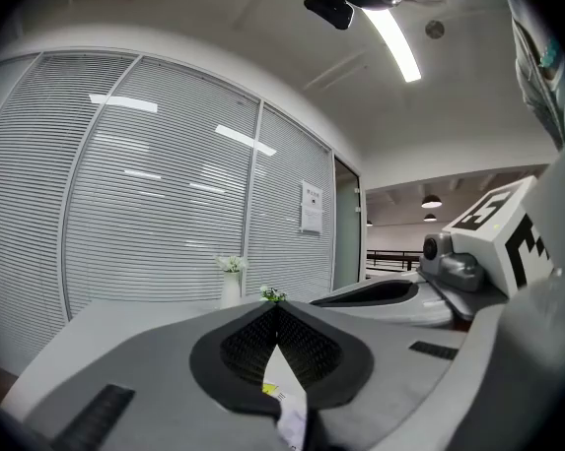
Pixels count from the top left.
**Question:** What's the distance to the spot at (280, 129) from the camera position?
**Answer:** 1.330 meters or so.

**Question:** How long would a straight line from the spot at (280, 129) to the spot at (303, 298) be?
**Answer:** Roughly 1.696 meters.

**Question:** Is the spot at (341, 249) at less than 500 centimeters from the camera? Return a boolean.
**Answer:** true

